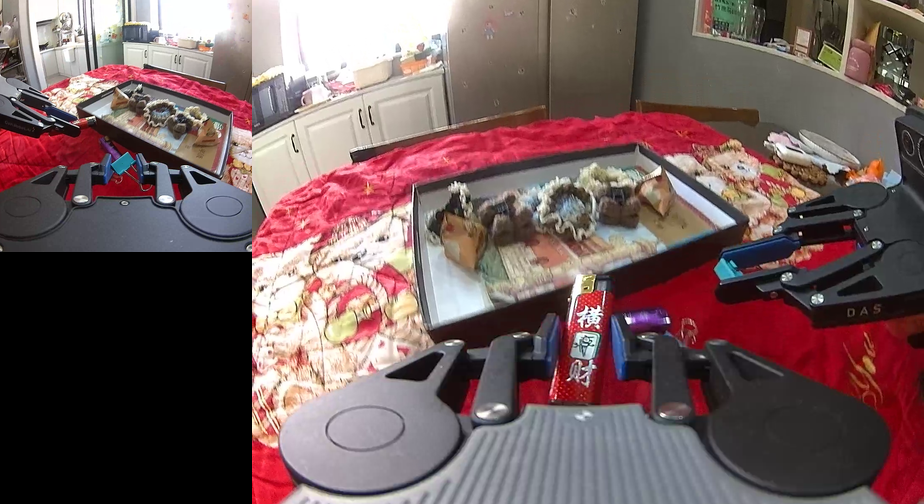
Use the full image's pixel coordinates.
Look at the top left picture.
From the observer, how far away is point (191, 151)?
0.800ft

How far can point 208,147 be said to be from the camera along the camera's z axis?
24.6 cm

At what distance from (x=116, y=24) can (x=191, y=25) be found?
45.43 inches

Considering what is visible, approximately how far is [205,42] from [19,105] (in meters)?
1.94

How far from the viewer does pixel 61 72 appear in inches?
128.87

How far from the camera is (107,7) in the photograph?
1635mm

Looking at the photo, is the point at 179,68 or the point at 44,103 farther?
the point at 179,68

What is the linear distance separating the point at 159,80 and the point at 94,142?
374mm

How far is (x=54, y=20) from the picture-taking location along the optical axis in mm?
2813

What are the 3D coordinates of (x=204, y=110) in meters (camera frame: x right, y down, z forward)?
(0.203, -0.038, 0.334)

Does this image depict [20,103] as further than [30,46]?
No

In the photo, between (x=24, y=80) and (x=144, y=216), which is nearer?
(x=144, y=216)

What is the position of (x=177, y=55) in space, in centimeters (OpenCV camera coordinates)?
(63.5, -86.8, 156.2)

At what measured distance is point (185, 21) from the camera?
5.144 feet

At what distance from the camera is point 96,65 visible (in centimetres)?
189.9

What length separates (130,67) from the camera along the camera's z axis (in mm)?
663

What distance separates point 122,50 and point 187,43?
1121 mm
